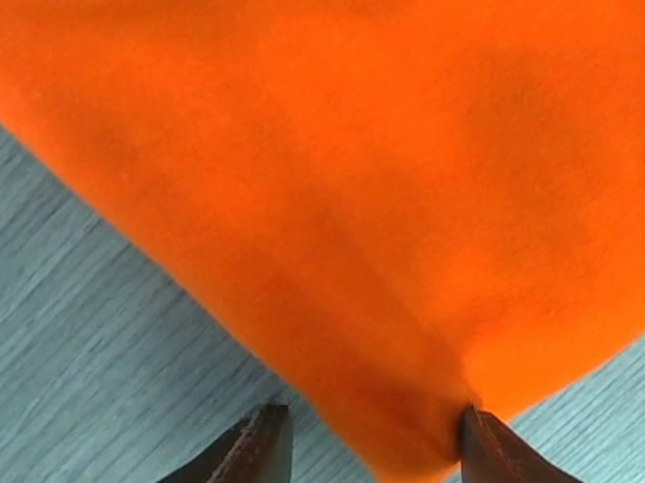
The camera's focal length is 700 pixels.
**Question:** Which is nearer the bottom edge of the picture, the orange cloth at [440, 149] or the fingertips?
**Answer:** The fingertips

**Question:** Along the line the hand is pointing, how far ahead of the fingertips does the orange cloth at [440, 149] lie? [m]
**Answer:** 0.030 metres

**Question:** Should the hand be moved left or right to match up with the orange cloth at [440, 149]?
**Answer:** Right

